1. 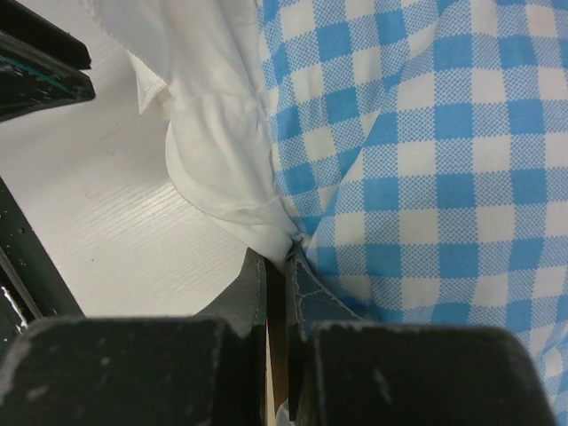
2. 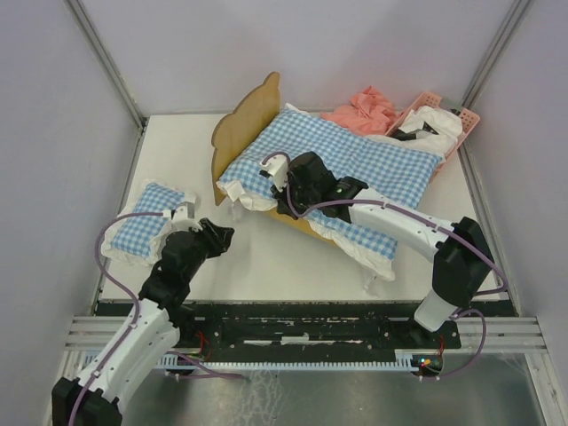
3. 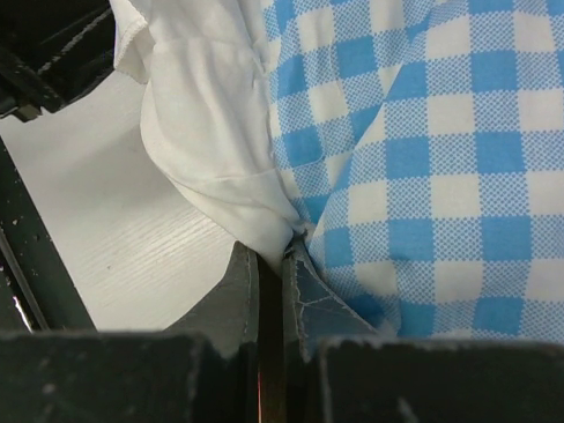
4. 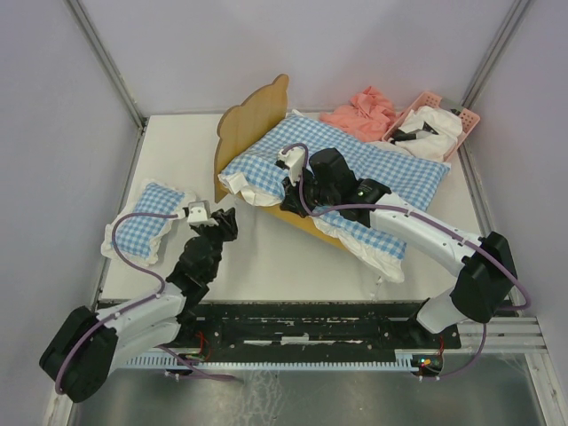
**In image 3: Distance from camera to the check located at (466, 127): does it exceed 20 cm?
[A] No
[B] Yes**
A

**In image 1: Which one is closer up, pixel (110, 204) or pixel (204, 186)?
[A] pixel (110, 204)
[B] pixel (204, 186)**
B

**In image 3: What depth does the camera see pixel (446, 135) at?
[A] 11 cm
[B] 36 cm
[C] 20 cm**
A

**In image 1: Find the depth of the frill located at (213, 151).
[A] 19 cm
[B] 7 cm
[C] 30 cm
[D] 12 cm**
D

